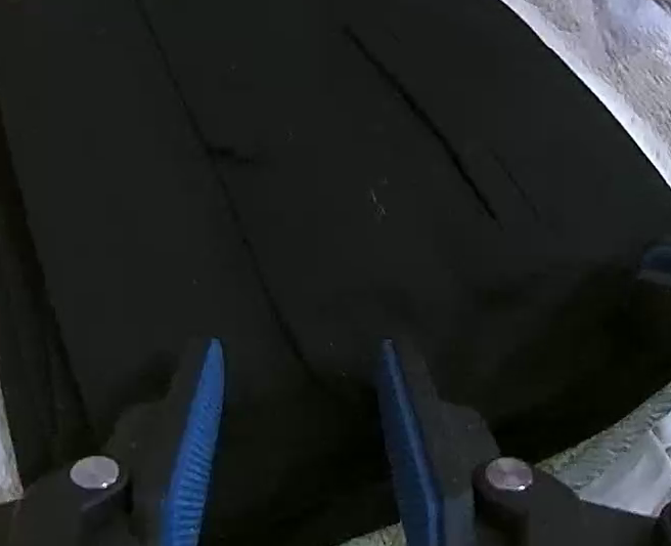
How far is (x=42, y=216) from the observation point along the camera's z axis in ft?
0.44

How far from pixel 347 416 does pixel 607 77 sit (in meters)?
0.23

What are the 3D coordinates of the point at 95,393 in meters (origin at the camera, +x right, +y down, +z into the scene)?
(-0.048, 0.026, 0.120)

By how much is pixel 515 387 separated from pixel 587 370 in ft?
0.07

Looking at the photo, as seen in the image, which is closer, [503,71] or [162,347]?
[162,347]

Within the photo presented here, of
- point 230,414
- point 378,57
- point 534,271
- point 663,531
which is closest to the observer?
point 663,531

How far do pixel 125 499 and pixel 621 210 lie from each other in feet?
0.52

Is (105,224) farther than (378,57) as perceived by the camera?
No

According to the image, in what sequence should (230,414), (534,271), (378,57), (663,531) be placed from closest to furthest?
(663,531) < (230,414) < (534,271) < (378,57)

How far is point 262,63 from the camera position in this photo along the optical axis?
180 millimetres

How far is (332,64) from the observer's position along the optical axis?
0.19 meters

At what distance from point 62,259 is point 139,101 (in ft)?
0.17

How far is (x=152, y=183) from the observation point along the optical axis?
0.480 feet

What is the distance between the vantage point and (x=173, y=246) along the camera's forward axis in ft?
0.46

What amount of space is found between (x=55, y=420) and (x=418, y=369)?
76mm

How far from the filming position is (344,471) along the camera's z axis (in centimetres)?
13.0

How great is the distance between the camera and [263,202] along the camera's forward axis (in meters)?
0.15

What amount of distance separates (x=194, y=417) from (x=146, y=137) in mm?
85

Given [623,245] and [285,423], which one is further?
[623,245]

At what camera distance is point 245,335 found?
132 millimetres

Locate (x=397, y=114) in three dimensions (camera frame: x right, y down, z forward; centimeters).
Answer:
(1.8, -4.6, 17.9)

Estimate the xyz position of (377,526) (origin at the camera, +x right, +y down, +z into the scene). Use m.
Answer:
(0.011, 0.060, 0.140)

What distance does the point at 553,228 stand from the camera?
0.540 ft
